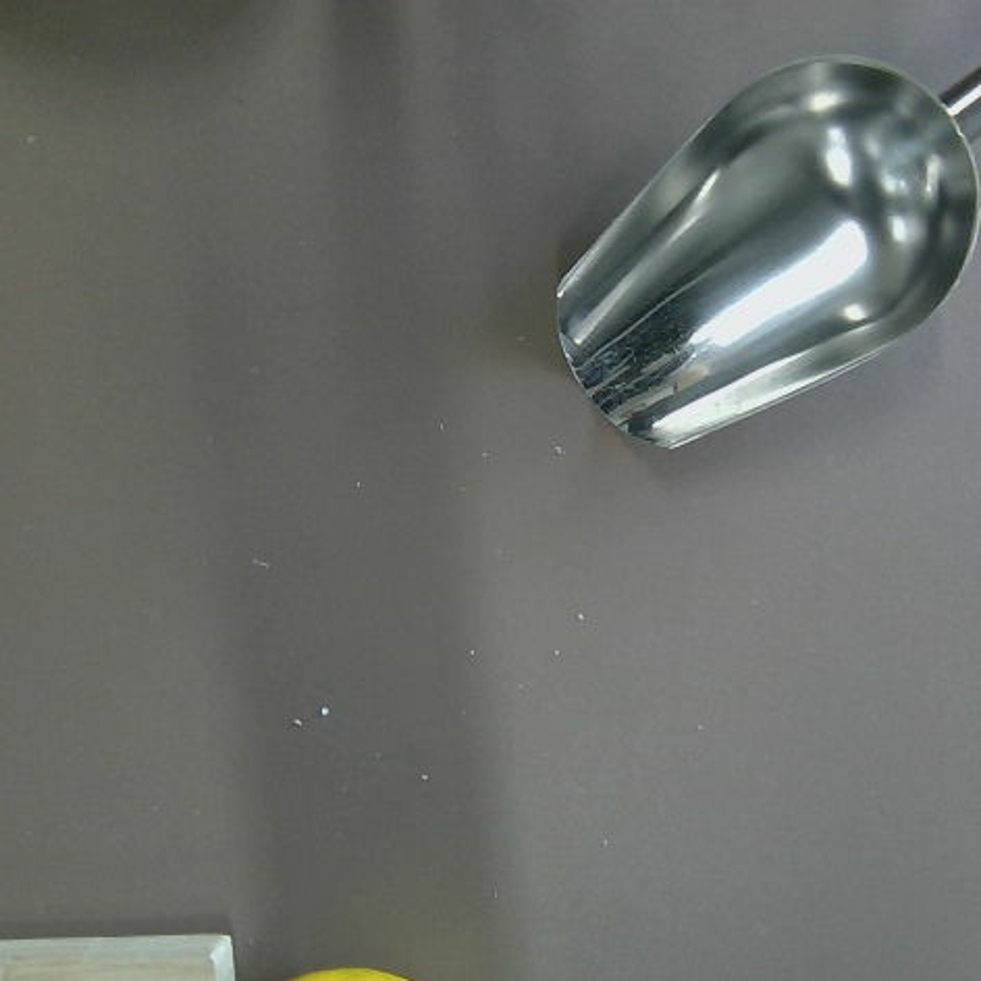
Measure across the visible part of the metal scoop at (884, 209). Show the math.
Real size ≈ 9.2 cm
Edge pixels: (756, 81), (955, 279)
Size in pixels = sqrt((955 - 756)^2 + (279 - 81)^2) = 281 px
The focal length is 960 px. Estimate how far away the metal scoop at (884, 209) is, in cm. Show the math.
Distance from the camera = focal length * real size / size in pixels = 960 * 9.2 / 281 = 31.4 cm
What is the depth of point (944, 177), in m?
0.315
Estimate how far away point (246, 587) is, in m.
0.358
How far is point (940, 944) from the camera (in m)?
0.366
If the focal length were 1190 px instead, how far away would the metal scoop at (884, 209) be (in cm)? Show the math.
Distance from the camera = focal length * real size / size in pixels = 1190 * 9.2 / 281 = 39.0 cm
